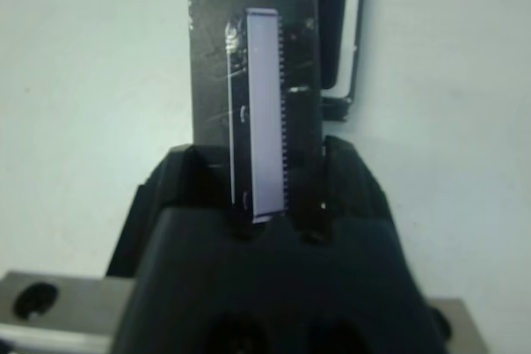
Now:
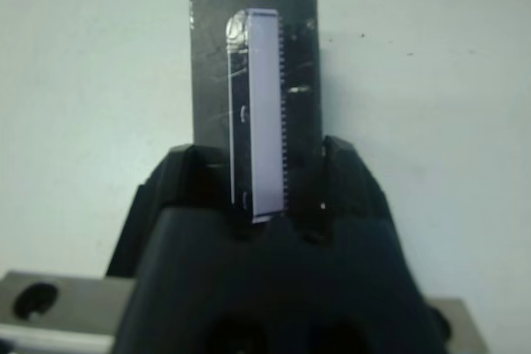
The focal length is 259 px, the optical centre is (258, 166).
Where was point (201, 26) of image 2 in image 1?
moved
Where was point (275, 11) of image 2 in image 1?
moved
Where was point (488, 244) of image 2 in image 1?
[518, 159]
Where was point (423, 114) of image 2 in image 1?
[467, 42]
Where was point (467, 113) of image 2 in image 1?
[511, 42]
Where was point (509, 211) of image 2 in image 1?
out of view
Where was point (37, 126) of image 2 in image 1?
[107, 53]
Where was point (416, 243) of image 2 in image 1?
[448, 155]
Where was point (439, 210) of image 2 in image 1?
[473, 128]
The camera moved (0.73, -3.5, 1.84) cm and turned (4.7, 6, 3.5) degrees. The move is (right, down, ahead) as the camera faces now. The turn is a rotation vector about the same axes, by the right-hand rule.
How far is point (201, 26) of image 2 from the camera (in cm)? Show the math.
In image 1: it moved, so can't triangulate
Estimated depth ~ 10.3 cm
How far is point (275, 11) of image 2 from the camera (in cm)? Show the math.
In image 1: it moved, so can't triangulate
Estimated depth ~ 9.9 cm
